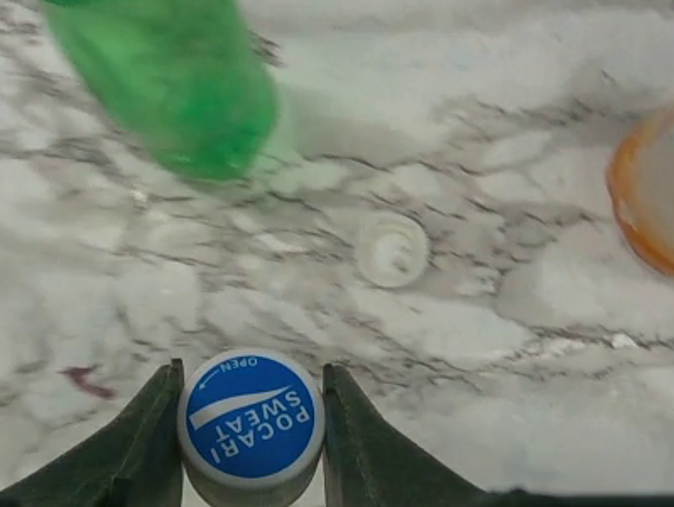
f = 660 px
<question>Of the two, the spot at pixel (429, 22) and the cap seen at (250, 418), which is closest to the camera? Answer in JSON.</question>
<answer>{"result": "cap seen at (250, 418)"}</answer>
<question>Of the two, the spot at pixel (144, 24) and the spot at pixel (149, 267), which is closest to the camera? Answer in JSON.</question>
<answer>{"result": "spot at pixel (144, 24)"}</answer>
<question>What's the camera depth reading for the spot at pixel (294, 247) (centimetres)? Answer in JSON.</question>
<answer>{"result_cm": 29.4}</answer>
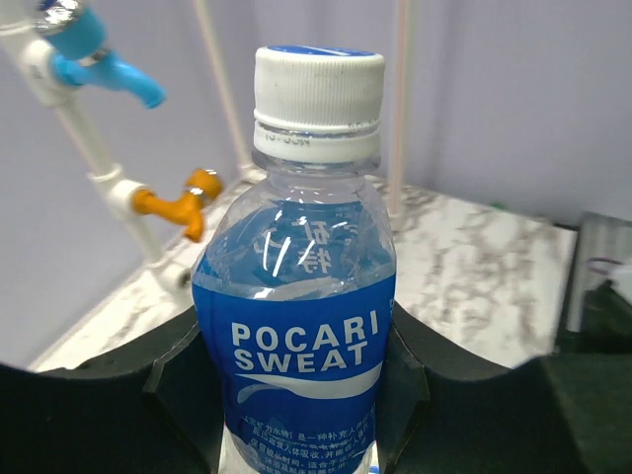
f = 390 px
<question>Of the two, the orange fitting seen at (183, 207) and the blue Pocari Sweat label seen at (297, 327), which is closest to the camera? Answer in JSON.</question>
<answer>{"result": "blue Pocari Sweat label"}</answer>
<question>Of the two, the spot at pixel (453, 188) and the blue fitting seen at (100, 64), which is closest to the camera? Answer in JSON.</question>
<answer>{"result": "blue fitting seen at (100, 64)"}</answer>
<question>What's the camera depth reading for the spot at pixel (141, 246) (centimetres)? Answer in JSON.</question>
<answer>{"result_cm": 50.2}</answer>
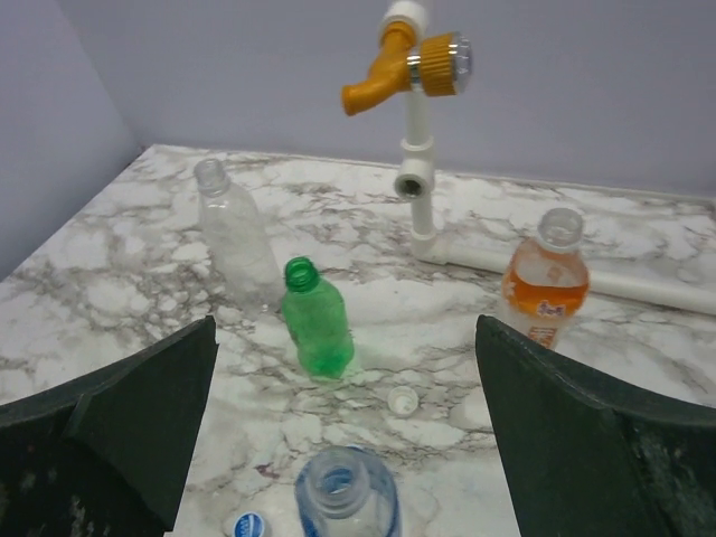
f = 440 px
<question>Of the two, the green bottle seen at (318, 321) and the spot at pixel (646, 27), which is closest to the camera? Answer in JSON.</question>
<answer>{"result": "green bottle seen at (318, 321)"}</answer>
<question>Of the two, the blue-label bottle seen at (347, 499) and the white cap seen at (403, 399), which is closest to the camera? Answer in JSON.</question>
<answer>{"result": "blue-label bottle"}</answer>
<question>What's the camera depth reading for the spot at pixel (311, 275) (centimetres)? Answer in JSON.</question>
<answer>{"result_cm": 38.1}</answer>
